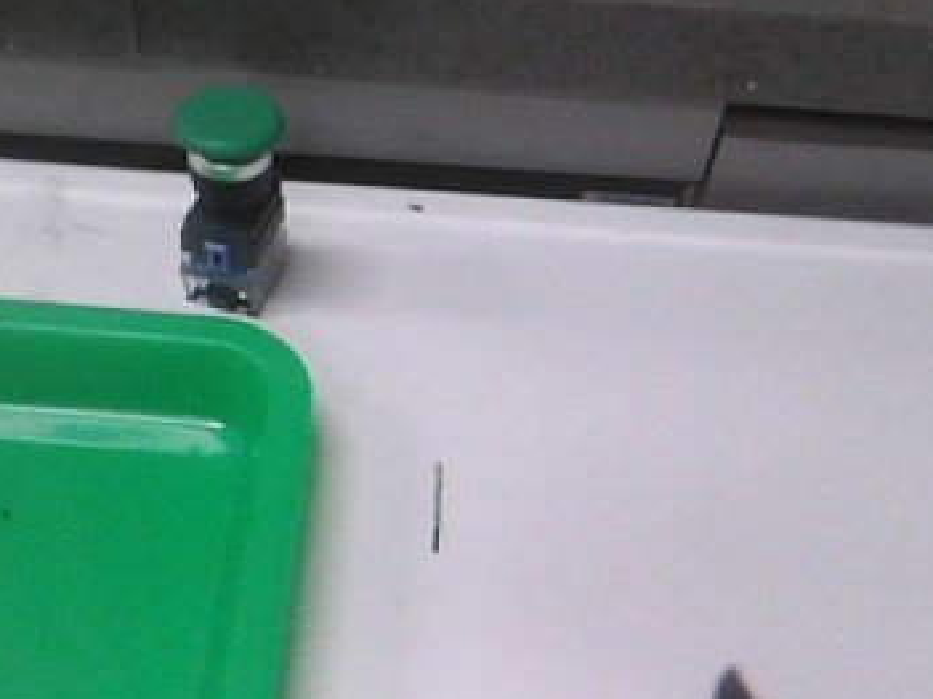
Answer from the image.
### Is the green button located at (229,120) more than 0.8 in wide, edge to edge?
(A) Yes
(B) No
(A) Yes

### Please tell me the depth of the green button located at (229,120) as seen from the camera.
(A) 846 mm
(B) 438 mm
(B) 438 mm

